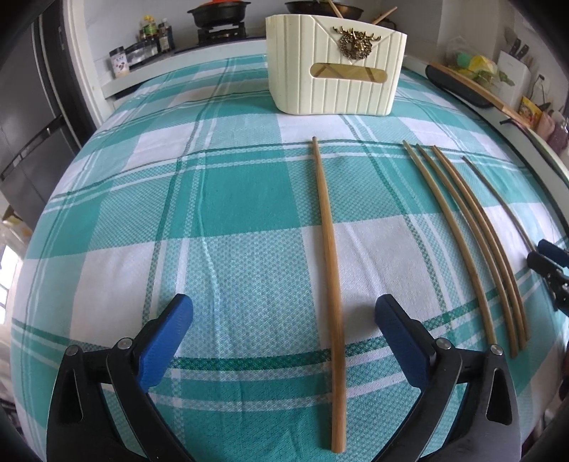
The spot at x=251, y=192 further away than the spot at x=342, y=338? -> yes
Which object lies further away from the lens, the spot at x=455, y=315 or the spot at x=299, y=201? -> the spot at x=299, y=201
How far off is the spot at x=435, y=318 from whoever took this picture? [inches] No need to be exact. Write numbers in words. -> four inches
Let me know the depth of the spot at x=402, y=123. [inches] No need to be exact. Write numbers in words. -> nine inches
how far apart the spot at x=299, y=201 and the spot at x=455, y=315
[inches] No need to be exact. Write numbers in words. -> five inches
